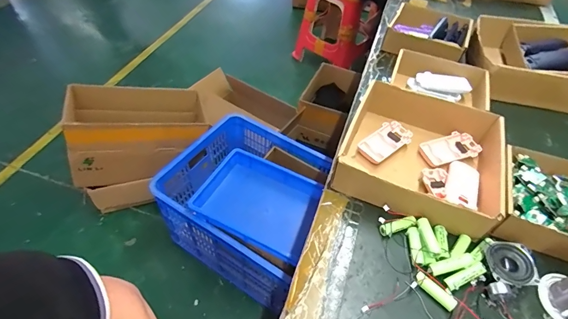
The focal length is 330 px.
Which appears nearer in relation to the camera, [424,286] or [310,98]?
[424,286]

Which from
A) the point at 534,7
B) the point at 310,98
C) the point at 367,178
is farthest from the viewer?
the point at 310,98

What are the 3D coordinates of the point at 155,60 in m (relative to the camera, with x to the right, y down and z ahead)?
(-0.671, -0.517, 1.726)

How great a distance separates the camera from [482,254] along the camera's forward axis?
1.338 ft

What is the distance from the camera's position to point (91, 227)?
1.116 meters

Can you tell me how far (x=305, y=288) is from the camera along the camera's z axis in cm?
39.0

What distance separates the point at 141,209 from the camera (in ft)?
3.821

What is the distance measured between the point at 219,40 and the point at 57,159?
3.565 ft

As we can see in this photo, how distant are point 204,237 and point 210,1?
1706 mm

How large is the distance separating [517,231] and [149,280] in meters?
0.991

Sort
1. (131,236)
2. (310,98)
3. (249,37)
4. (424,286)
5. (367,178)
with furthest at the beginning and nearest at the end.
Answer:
(249,37) > (310,98) > (131,236) > (367,178) > (424,286)

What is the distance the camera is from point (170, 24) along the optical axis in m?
1.898

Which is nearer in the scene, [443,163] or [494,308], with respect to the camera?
[494,308]

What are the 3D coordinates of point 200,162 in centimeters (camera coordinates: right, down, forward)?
(-27.3, 1.1, 108.0)

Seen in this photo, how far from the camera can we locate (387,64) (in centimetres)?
69.9

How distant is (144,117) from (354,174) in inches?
36.56

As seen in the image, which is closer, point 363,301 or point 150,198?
point 363,301

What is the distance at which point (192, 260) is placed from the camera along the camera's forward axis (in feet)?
3.536

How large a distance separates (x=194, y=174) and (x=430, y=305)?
2.768ft

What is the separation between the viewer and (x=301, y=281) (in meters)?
0.396

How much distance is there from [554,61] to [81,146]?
3.764 feet

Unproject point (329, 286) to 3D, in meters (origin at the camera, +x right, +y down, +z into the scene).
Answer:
(0.055, 0.150, 0.393)

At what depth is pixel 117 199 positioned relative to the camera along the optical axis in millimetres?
1115
